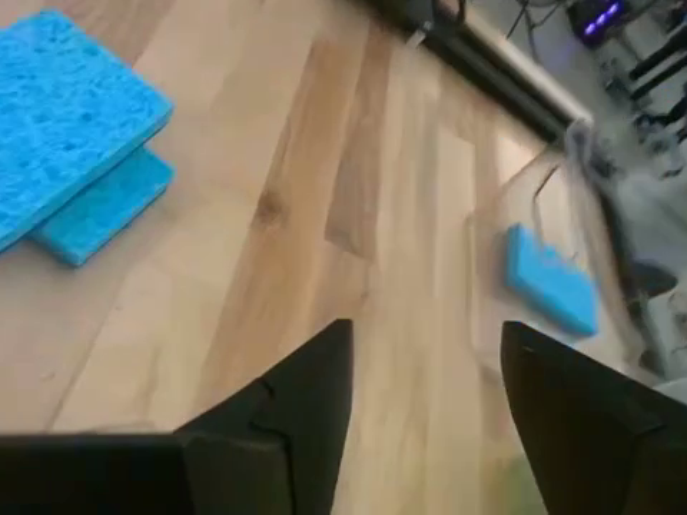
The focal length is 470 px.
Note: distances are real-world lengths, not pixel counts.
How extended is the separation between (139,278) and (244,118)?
125mm

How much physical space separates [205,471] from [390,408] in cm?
22.6

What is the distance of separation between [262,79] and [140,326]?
187 millimetres

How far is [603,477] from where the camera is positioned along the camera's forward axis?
6.3 cm

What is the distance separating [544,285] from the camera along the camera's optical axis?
1.219 feet

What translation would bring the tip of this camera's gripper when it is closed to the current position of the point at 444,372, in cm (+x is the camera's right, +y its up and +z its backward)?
(4.4, -5.3, -17.7)

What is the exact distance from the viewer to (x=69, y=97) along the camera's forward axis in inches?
7.58

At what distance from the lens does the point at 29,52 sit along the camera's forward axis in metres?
0.192

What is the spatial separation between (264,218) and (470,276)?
0.544 feet

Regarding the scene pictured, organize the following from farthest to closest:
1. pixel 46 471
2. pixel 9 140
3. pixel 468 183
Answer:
pixel 468 183, pixel 9 140, pixel 46 471

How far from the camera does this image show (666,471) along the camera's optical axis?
50 millimetres

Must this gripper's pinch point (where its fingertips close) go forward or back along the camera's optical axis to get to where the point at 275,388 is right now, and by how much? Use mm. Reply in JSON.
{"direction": "back", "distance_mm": 36}

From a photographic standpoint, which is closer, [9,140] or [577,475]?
[577,475]

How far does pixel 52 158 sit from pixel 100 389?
8.9cm

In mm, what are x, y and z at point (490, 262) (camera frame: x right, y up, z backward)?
(119, -4, -368)

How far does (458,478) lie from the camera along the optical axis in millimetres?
255

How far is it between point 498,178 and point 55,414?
1.303ft

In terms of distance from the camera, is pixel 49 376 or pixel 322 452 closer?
pixel 322 452

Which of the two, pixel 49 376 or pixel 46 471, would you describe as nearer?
pixel 46 471

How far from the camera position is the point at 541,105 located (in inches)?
21.50

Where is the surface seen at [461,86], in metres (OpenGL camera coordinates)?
(0.128, 0.184, -0.492)

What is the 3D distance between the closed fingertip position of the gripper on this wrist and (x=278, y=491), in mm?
59

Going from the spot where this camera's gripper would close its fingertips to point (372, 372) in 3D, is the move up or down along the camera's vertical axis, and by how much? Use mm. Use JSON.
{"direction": "down", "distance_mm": 45}

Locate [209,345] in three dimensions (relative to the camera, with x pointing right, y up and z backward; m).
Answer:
(-0.059, -0.040, -0.214)

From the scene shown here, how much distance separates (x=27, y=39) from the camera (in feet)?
0.637

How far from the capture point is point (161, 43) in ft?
0.910

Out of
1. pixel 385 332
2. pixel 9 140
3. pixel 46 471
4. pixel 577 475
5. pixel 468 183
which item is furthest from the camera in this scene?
pixel 468 183
